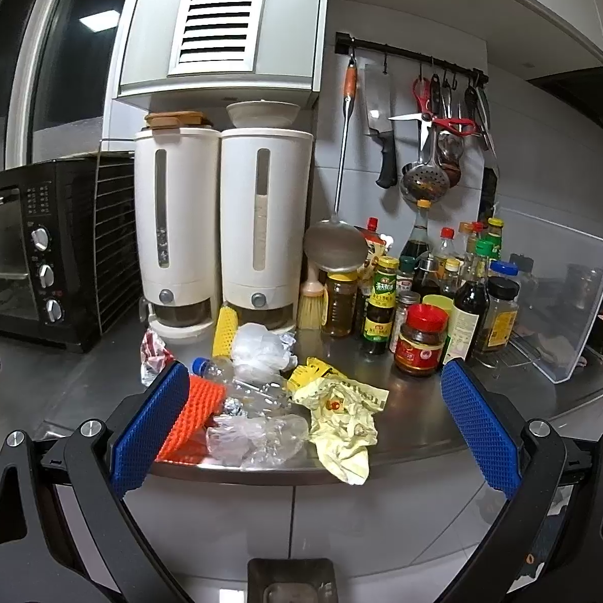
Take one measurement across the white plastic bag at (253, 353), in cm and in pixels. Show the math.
Physical size ≈ 9.6 cm
Endpoints: (231, 348), (291, 363)
Size in the image = √((291 − 231)² + (363 − 348)²) = 62 px
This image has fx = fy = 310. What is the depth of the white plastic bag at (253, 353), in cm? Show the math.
Distance = focal length × physical size ÷ size in the image = 310 × 9.6 ÷ 62 = 48.0 cm
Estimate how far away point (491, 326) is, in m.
0.484
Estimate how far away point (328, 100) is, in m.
0.610
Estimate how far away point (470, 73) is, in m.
0.588
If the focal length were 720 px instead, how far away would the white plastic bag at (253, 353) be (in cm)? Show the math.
Distance = focal length × physical size ÷ size in the image = 720 × 9.6 ÷ 62 = 111.5 cm
